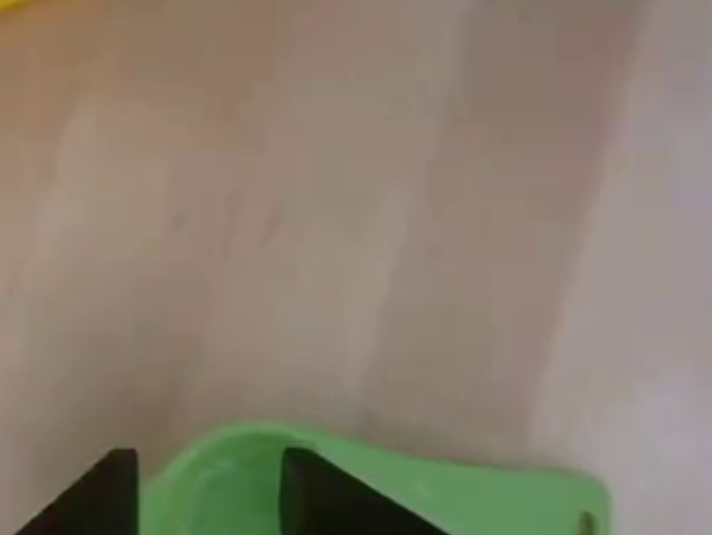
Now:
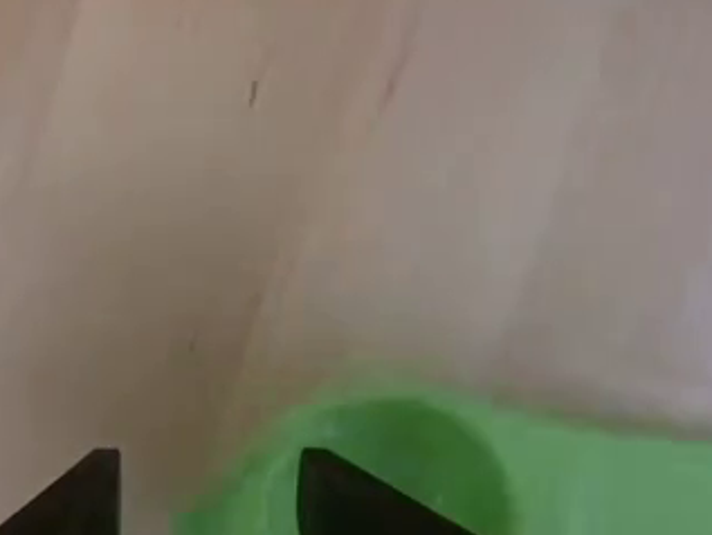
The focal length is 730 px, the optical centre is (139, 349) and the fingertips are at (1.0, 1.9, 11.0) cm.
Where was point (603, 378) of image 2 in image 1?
[431, 421]
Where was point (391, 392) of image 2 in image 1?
[273, 432]
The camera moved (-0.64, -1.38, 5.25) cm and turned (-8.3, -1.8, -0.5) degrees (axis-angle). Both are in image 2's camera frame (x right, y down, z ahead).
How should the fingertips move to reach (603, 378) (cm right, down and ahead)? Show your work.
In image 1: (431, 421)
Lens distortion: small
Corrected for the turn = (431, 421) rotated by (8.3, 1.8, 0.5) degrees = (457, 318)
Disparity in x = 457 − 603 = -146 px
Pixels from centre = 457 − 139 = 318 px
Depth = (focal length × move right − pixels from centre × move ahead) / disparity = (730 × (-0.64) − 318 × 5.25) / (-146) = (-467.2 − 1669.5) / (-146) = -2136.7 / (-146) = 14.6 cm
Right of the camera ≈ 9.4 cm
Down from the camera ≈ 0.6 cm
Offset = (right, down, depth) − fingertips = (9.4, 0.6, 14.6) − (1.0, 1.9, 11.0) = (8.4, -1.3, 3.6) cm
Between the fingers? no
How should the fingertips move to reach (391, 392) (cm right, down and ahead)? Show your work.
In image 1: (273, 432)
Lens distortion: small
Corrected for the turn = (273, 432) rotated by (8.3, 1.8, 0.5) degrees = (296, 327)
Disparity in x = 296 − 391 = -95 px
Pixels from centre = 296 − 139 = 157 px
Depth = (focal length × move right − pixels from centre × move ahead) / disparity = (730 × (-0.64) − 157 × 5.25) / (-95) = (-467.2 − 824.25) / (-95) = -1291.45 / (-95) = 13.6 cm
Right of the camera = (x − centre x) × depth / focal length = (391 − 139) × 13.6 / 730 = 4.7 cm
Down from the camera = (y − centre y) × depth / focal length = (392 − 349) × 13.6 / 730 = 0.8 cm
Offset = (right, down, depth) − fingertips = (4.7, 0.8, 13.6) − (1.0, 1.9, 11.0) = (3.7, -1.1, 2.6) cm
Between the fingers? no
